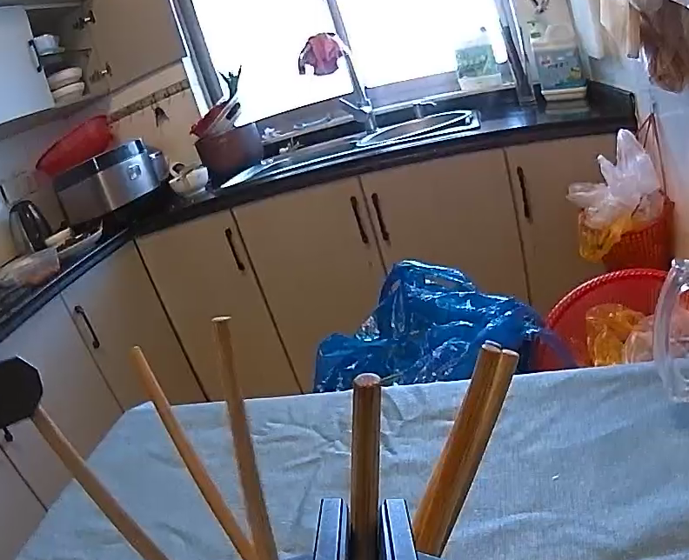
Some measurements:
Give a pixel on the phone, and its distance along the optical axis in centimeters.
Phone not found.
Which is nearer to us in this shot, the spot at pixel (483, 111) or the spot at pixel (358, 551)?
The spot at pixel (358, 551).
